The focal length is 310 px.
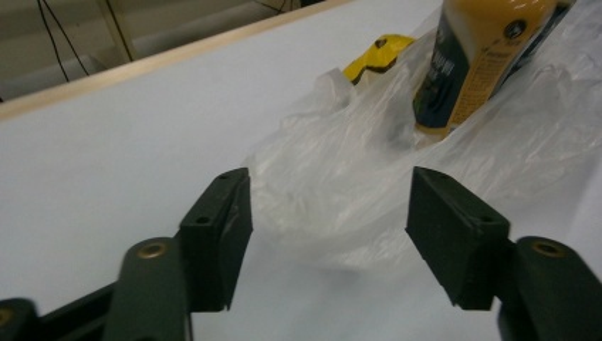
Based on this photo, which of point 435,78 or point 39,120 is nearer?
point 435,78

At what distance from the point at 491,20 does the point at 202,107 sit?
243 millimetres

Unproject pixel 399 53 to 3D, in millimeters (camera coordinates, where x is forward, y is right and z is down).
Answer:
(255, 82, -98)

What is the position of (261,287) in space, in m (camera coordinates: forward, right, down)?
(0.187, -0.024, 0.071)

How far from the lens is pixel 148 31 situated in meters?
1.374

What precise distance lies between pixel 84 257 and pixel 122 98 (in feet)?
0.576

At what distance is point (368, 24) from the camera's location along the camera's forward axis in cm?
44.7

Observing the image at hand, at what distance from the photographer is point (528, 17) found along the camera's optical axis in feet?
0.561

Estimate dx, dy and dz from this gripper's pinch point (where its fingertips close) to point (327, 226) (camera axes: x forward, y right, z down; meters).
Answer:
(0.096, 0.008, 0.030)

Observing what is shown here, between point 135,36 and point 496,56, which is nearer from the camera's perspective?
point 496,56

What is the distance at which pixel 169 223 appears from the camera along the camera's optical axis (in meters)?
0.214

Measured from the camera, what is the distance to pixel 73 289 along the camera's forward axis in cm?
18.2

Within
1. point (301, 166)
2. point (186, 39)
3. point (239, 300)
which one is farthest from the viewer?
point (186, 39)

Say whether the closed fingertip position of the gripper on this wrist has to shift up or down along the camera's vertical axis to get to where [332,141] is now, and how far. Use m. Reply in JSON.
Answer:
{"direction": "up", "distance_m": 0.031}

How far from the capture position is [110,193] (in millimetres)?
229

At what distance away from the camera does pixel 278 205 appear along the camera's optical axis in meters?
0.218

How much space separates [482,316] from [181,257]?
187 mm

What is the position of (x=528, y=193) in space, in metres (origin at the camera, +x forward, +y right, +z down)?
(0.243, 0.181, 0.018)

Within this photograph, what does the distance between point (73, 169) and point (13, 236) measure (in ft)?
0.198

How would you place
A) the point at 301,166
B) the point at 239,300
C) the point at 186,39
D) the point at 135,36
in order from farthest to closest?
the point at 186,39
the point at 135,36
the point at 301,166
the point at 239,300

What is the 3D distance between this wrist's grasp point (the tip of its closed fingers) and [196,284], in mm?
56

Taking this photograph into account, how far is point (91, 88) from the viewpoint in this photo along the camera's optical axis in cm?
34.7

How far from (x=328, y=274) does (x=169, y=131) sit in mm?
189

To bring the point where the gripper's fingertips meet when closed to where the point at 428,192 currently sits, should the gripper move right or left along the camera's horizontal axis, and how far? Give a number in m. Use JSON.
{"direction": "right", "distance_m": 0.028}

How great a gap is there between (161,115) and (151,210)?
0.364 ft

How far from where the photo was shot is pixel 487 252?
2.77 inches

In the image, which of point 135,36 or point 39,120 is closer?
point 39,120
